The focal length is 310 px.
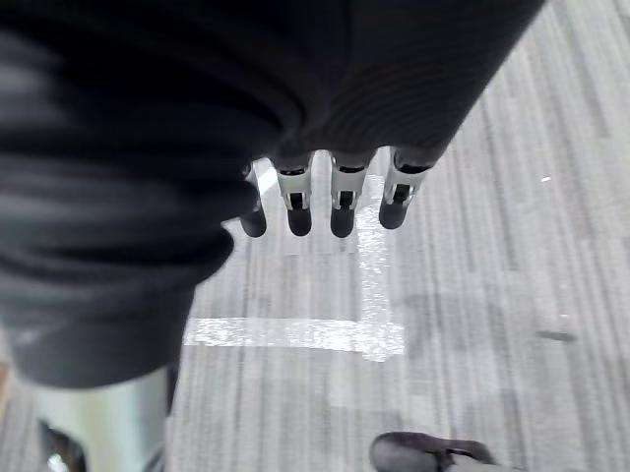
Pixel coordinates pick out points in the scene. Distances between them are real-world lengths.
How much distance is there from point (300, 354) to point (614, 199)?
0.61m

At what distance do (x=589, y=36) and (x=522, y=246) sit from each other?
471mm

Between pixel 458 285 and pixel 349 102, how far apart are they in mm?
554

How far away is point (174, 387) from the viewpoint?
0.08 metres

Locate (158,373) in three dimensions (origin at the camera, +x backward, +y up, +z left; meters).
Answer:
(-0.068, -0.027, 0.030)

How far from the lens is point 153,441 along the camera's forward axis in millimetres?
80

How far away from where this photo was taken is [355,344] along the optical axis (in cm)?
56.5

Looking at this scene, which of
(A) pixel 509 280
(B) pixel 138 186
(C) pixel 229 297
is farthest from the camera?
(C) pixel 229 297

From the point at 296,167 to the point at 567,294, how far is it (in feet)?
1.95

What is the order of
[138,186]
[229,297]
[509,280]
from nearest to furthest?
[138,186]
[509,280]
[229,297]

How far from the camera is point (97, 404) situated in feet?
0.20

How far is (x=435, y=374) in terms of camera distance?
1.714 ft

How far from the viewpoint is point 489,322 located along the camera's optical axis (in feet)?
1.71

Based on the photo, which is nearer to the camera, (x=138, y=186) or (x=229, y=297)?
(x=138, y=186)

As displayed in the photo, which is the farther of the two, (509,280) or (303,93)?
(509,280)

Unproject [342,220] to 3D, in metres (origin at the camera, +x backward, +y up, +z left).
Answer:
(-0.194, 0.019, -0.027)

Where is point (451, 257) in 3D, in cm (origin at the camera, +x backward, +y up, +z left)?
(-55.9, -1.1, -27.3)

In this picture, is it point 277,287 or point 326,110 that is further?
point 277,287

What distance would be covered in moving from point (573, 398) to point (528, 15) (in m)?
0.62

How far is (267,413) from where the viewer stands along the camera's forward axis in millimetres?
581

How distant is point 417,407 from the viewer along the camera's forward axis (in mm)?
518

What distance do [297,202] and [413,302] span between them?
0.46m

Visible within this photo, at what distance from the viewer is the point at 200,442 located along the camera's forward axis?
605 millimetres
